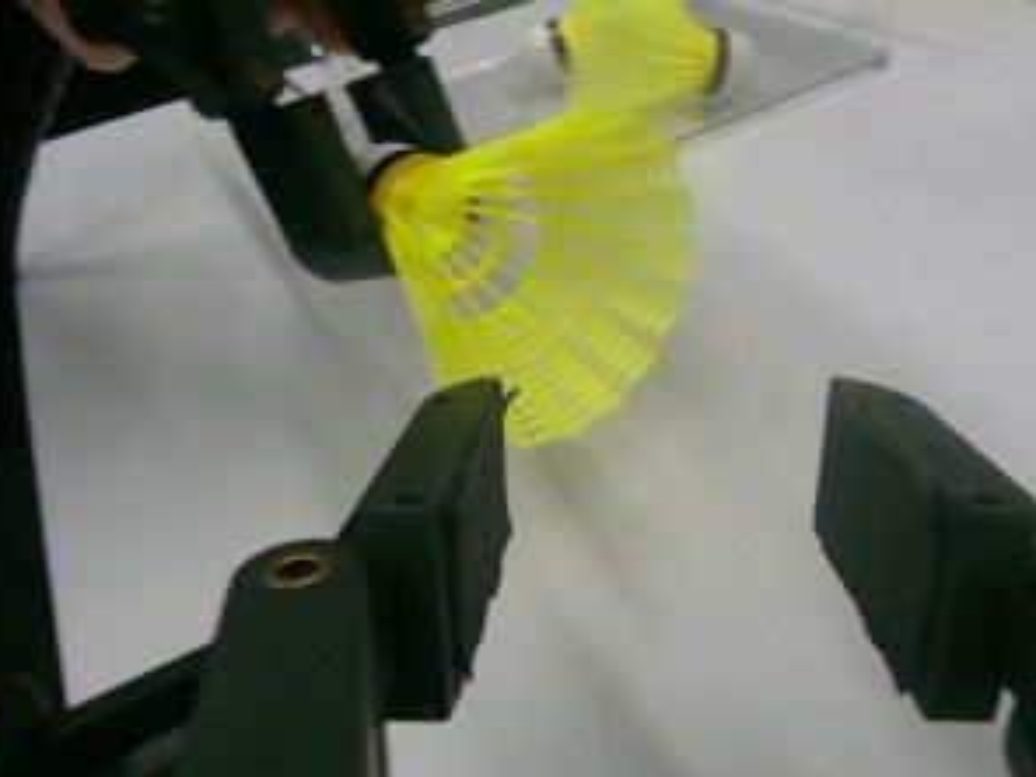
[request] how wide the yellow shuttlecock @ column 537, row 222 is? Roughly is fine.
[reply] My estimate is 0.06 m.
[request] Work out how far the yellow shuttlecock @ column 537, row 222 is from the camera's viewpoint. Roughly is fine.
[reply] 0.17 m from the camera.
